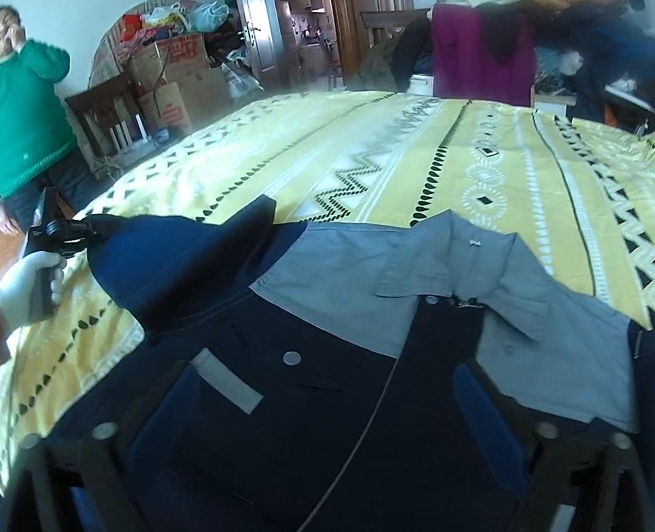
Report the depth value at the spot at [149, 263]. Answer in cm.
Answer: Approx. 37.6 cm.
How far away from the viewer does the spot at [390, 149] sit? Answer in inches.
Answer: Approx. 22.6 in.
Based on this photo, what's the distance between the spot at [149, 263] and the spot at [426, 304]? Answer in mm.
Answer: Approx. 354 mm.
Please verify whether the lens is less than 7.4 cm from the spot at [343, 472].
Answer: No.
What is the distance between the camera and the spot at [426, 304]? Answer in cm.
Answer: Approx. 28.9 cm.
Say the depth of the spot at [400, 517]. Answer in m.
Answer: Approx. 0.151 m.
